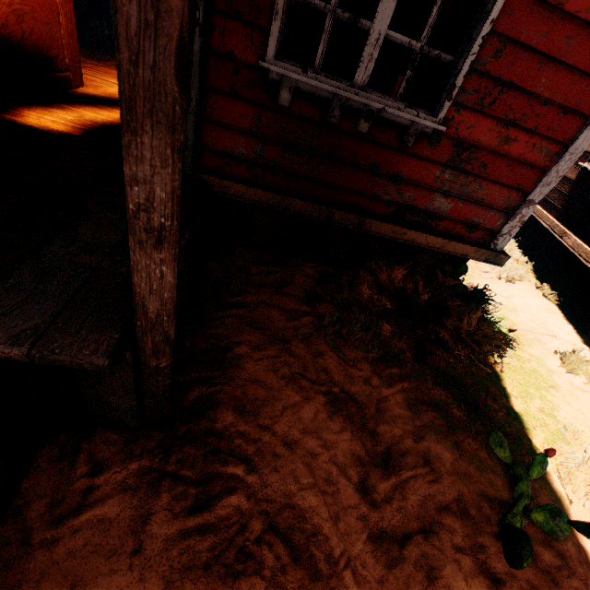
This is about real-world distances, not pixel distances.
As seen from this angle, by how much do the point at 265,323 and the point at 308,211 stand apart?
110 cm

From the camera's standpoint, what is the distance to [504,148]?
2.51 metres

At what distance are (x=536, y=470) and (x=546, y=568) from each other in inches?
18.3

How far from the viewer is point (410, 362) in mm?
2467

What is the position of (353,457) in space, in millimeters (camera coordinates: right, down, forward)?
(341, 947, 1718)

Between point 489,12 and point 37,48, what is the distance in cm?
369

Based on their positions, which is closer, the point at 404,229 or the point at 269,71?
the point at 269,71

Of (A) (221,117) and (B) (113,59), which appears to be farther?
(B) (113,59)

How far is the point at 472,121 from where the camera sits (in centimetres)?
238

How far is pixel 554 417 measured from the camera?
246 cm

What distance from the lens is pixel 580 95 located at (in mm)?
2287

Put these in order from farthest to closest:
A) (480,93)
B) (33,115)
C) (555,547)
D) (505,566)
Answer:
(33,115)
(480,93)
(555,547)
(505,566)

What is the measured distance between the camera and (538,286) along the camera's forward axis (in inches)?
185

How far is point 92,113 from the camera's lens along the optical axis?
2863mm

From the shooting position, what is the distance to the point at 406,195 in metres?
2.75

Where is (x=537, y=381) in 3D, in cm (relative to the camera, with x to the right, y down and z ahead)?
(229, 81, 278)

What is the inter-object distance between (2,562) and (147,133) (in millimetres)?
1730

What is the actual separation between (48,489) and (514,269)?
5847 mm

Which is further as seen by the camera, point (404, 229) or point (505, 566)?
point (404, 229)

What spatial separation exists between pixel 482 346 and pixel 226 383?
7.14 feet

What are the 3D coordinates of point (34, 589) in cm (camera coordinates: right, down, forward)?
(-101, 114, 114)

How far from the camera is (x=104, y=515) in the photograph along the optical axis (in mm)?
1324

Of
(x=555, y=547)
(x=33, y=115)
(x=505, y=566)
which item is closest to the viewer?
(x=505, y=566)
